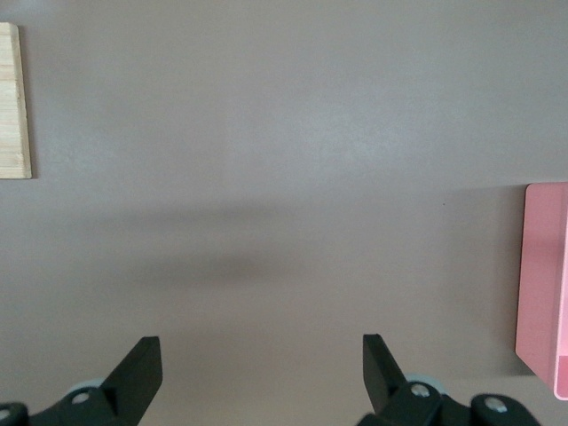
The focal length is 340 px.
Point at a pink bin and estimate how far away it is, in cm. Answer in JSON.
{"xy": [543, 292], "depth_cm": 51.2}
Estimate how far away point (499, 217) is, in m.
0.56
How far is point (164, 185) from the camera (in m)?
0.56
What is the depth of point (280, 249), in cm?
57.4
